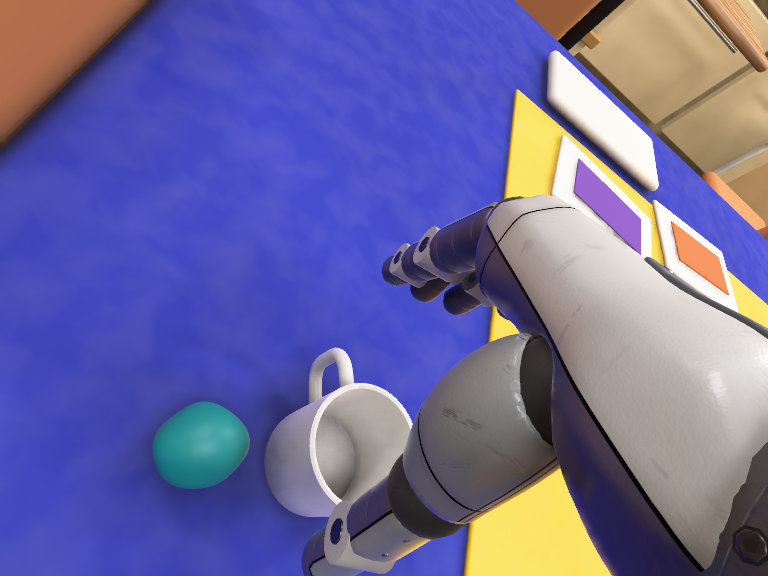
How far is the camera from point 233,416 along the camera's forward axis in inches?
13.69

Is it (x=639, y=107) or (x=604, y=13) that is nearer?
(x=604, y=13)

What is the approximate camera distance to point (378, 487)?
0.432ft

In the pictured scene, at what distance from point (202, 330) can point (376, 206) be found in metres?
0.257

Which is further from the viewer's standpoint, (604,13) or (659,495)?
(604,13)

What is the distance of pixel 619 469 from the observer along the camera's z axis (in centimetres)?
7.2

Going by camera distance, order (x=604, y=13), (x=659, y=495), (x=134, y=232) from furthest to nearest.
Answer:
(x=604, y=13), (x=134, y=232), (x=659, y=495)

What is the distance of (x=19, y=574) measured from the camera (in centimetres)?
29.0

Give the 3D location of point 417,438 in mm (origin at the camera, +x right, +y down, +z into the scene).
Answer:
(8, 34, 112)

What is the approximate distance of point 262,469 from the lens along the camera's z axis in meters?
0.390

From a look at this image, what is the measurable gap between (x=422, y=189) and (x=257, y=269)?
26.9 centimetres

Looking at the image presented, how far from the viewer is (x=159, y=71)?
48.0 cm

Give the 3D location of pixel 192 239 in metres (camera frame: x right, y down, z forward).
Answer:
(-0.168, -0.043, 0.432)

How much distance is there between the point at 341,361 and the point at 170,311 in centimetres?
14.6

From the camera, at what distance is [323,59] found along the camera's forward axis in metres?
0.626

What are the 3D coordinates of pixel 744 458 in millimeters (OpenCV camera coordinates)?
(46, 22, 62)

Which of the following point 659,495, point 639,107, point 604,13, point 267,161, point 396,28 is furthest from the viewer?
point 639,107

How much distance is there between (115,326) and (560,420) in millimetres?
369

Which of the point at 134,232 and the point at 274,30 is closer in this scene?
the point at 134,232

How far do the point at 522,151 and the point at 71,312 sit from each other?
2.237ft

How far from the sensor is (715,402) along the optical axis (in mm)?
67

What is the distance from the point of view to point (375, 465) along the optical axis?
1.323ft

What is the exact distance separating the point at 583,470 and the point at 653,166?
3.790 feet
